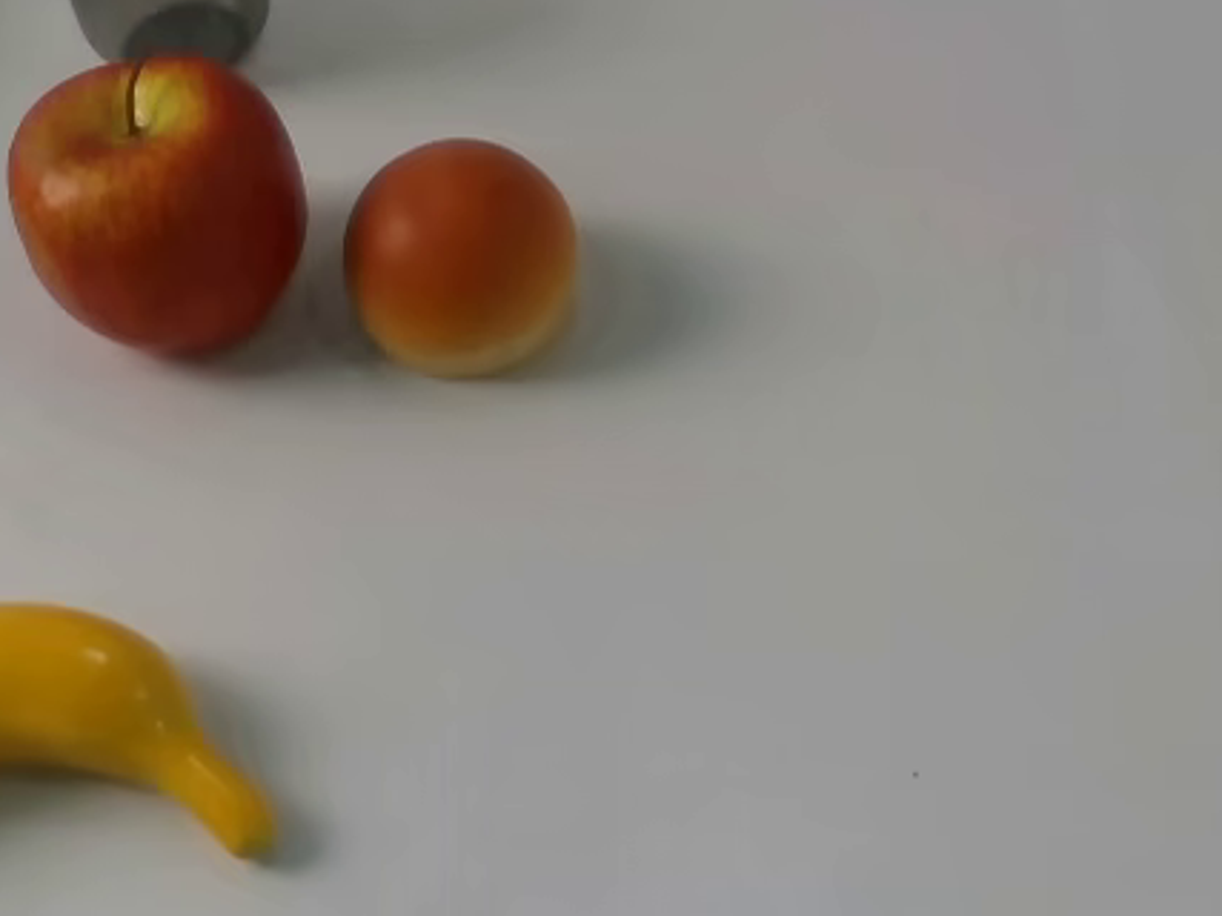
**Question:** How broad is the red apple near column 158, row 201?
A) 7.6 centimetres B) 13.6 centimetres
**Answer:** A

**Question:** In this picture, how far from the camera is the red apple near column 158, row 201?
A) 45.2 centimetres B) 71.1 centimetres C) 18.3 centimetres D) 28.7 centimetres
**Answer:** A

